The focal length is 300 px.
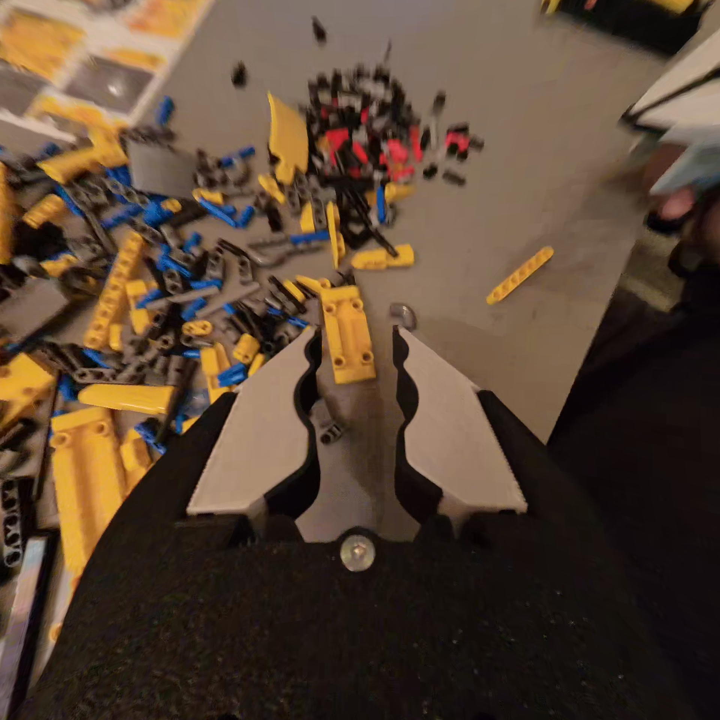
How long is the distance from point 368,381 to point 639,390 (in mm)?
218

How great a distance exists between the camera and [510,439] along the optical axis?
0.078 meters

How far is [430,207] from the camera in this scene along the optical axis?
0.208 meters

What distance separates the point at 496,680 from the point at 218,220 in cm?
22.9

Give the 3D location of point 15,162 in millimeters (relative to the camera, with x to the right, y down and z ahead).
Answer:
(-200, -115, 175)

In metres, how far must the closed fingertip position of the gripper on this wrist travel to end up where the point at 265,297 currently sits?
0.066

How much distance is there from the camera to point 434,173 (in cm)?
21.0

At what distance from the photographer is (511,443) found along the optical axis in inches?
3.02

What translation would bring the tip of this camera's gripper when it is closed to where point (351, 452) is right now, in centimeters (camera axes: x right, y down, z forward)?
(-0.5, 6.5, 1.4)

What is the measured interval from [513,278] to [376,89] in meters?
0.171

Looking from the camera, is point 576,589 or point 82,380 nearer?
point 576,589

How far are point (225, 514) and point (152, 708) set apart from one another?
0.089 feet

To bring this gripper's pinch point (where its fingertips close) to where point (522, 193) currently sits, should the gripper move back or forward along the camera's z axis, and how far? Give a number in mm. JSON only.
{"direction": "forward", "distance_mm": 63}

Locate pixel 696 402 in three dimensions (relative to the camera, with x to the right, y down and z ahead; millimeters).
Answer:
(223, 28, 200)

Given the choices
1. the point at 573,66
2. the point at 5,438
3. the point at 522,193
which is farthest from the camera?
the point at 573,66

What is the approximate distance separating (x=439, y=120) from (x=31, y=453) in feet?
1.078

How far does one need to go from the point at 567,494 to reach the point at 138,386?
0.187 meters

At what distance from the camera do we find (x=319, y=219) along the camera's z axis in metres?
0.190

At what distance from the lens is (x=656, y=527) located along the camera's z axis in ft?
0.571

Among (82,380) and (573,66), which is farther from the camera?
(573,66)

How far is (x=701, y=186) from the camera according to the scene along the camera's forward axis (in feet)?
0.681

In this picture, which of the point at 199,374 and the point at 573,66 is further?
the point at 573,66

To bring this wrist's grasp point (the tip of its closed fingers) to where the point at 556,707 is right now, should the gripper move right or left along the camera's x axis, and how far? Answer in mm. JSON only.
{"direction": "right", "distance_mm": 24}

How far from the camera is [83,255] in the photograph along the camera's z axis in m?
0.172

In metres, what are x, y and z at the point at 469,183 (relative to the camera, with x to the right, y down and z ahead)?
(0.078, -0.125, 0.215)

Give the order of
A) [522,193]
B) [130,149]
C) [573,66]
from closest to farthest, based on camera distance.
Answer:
[130,149] → [522,193] → [573,66]

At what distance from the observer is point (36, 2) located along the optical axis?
22.1 cm
